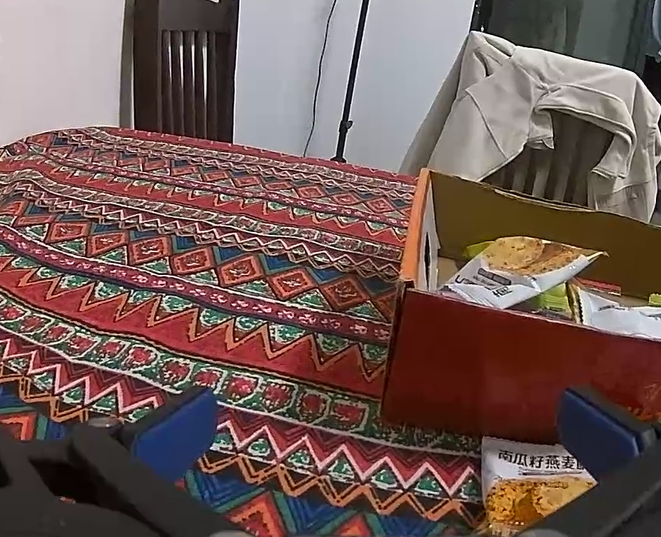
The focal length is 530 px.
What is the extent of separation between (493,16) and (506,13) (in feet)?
0.233

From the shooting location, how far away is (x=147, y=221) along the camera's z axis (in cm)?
42.4

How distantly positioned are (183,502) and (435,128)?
3.917ft

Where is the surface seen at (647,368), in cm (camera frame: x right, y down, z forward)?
(13.8, 4.5, 20.3)

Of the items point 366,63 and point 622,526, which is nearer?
point 622,526

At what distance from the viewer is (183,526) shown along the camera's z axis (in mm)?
65

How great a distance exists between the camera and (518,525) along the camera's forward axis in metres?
0.167

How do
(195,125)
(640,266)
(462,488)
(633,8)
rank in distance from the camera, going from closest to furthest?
(462,488) → (640,266) → (195,125) → (633,8)

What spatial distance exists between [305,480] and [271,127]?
1413 mm

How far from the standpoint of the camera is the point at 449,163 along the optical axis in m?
1.139

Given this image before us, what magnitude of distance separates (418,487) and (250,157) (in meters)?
0.524

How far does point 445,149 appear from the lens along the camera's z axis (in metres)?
1.146

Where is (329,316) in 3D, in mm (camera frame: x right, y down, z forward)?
(-1, 29, 328)

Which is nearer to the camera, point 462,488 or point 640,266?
point 462,488

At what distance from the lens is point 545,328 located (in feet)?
0.674

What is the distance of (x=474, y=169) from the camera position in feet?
3.714

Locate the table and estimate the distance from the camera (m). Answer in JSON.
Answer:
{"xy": [108, 269], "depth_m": 0.338}

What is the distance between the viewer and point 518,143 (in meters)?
1.115
